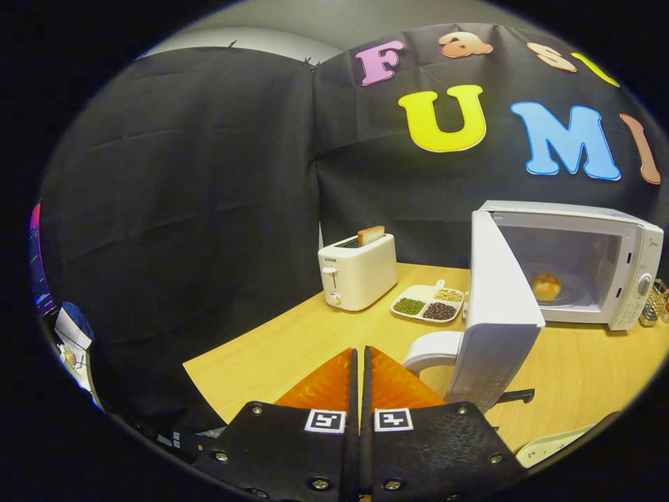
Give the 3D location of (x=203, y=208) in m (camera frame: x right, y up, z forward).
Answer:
(-0.440, 0.162, 0.658)

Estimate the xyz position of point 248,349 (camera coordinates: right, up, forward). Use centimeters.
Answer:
(-19.5, -24.1, 43.1)

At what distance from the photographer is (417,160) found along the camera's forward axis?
27.56 inches

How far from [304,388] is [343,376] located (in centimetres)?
2.3

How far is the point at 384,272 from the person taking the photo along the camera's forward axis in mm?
583

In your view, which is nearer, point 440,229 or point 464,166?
point 464,166

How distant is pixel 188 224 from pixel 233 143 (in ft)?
1.18

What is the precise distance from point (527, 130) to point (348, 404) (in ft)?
2.76

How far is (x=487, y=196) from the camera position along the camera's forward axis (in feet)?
1.91

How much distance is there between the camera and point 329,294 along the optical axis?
0.55 m

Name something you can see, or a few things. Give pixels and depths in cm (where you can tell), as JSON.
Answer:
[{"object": "wire rack", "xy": [660, 296]}, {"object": "white toaster", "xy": [357, 271], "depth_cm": 49.2}, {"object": "white microwave", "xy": [614, 264]}, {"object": "wooden table", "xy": [274, 348], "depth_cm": 43.2}, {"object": "round bun-like food", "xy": [545, 285], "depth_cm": 29.0}, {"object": "bread slice", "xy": [371, 236], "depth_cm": 55.5}]

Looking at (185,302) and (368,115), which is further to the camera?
(368,115)

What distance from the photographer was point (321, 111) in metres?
0.89

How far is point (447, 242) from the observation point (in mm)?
714

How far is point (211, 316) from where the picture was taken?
2.264 ft

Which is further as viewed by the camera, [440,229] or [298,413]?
[440,229]

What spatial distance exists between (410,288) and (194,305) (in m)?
0.70

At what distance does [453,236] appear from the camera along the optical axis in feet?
2.27
